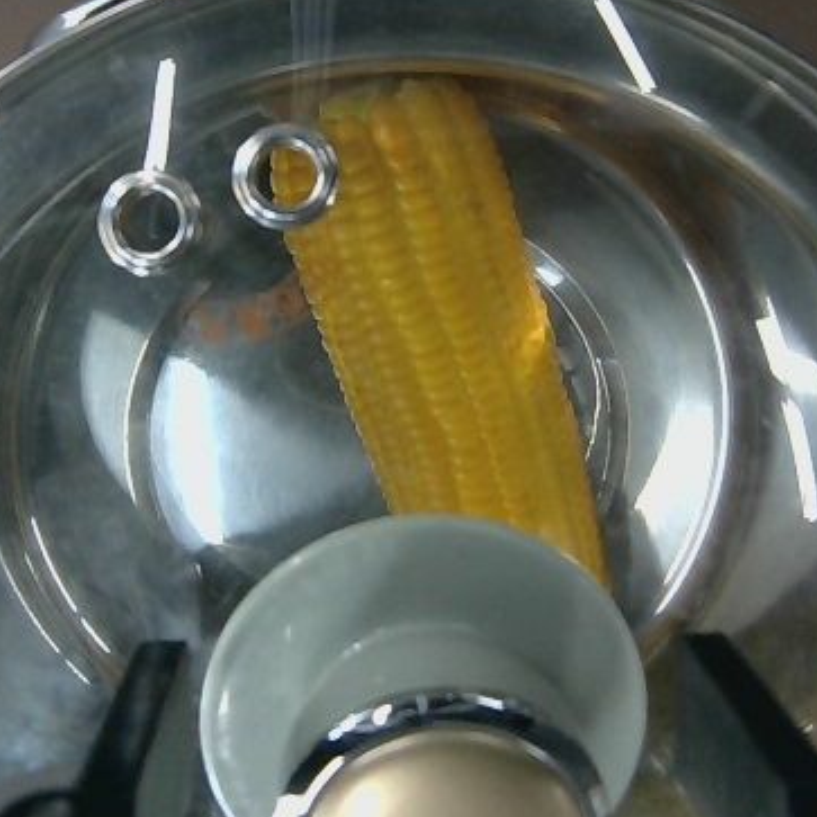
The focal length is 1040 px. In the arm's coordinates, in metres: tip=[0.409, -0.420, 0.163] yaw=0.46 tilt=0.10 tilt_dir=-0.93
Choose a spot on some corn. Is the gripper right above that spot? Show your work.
Corn: at (444, 338)
Where the gripper would land: (428, 678)
Offset right in the image: about 0.009 m
Offset up in the image: about 0.037 m
Image right, in the arm's axes = (cos(yaw), sin(yaw)) = (cos(0.46), sin(0.46)) = (0.896, 0.444)
Image up, in the arm's axes = (-sin(yaw), cos(yaw)) = (-0.444, 0.896)
Move = offset right * image right + offset up * image up = 0.009 * (0.896, 0.444) + 0.037 * (-0.444, 0.896) = (-0.008, 0.037) m
New position = tip + move = (0.409, -0.420) + (-0.008, 0.037) = (0.401, -0.383) m
Distance to move = sqrt((-0.008)^2 + 0.037^2) = 0.038 m
Lined up (within 0.02 m)? 0.038 >= 0.02, so no
